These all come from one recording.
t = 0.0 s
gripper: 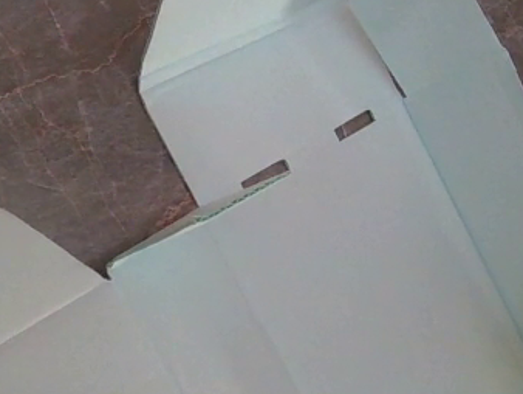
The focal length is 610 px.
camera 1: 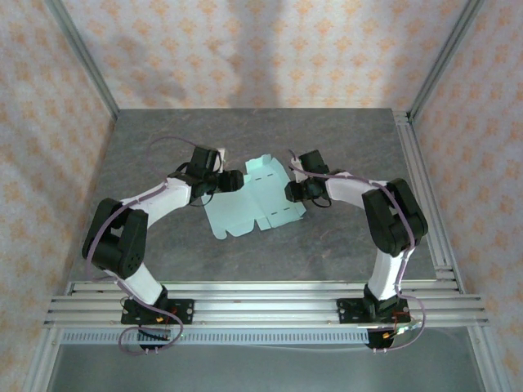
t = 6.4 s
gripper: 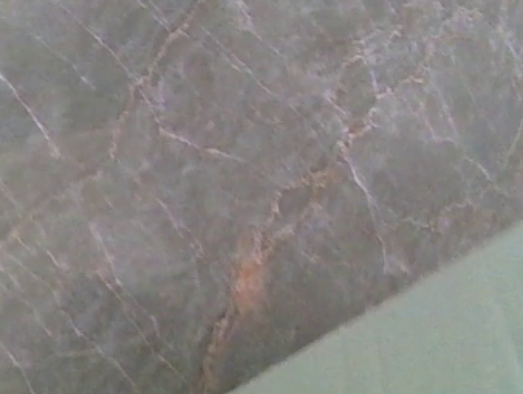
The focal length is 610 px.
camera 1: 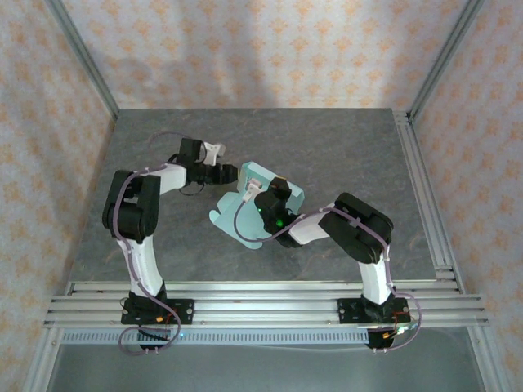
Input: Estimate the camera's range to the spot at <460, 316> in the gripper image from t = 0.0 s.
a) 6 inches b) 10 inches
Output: b
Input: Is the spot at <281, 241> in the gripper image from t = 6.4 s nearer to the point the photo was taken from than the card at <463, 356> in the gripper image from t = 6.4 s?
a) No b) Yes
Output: a
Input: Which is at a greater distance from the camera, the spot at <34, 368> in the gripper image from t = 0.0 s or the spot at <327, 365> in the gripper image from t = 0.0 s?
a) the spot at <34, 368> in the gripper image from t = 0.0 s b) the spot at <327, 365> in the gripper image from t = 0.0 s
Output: b
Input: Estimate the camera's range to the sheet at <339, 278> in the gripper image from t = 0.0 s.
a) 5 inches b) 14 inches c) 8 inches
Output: c
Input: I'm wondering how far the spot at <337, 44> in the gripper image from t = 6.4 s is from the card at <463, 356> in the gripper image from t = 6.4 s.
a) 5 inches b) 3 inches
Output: a
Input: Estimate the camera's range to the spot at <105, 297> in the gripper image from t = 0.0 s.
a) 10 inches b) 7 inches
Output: b
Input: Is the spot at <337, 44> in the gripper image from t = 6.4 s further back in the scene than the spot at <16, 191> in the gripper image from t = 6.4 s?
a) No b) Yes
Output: b
